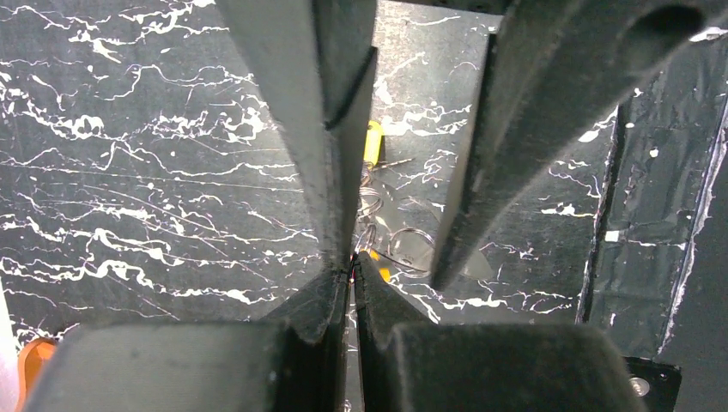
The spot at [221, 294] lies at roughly 421 millimetres from the camera.
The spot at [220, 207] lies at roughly 395 millimetres from the camera.
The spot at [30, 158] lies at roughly 437 millimetres from the camera.
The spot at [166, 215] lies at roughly 413 millimetres from the camera.
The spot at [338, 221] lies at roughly 94 millimetres from the camera.
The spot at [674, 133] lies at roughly 292 millimetres from the camera.
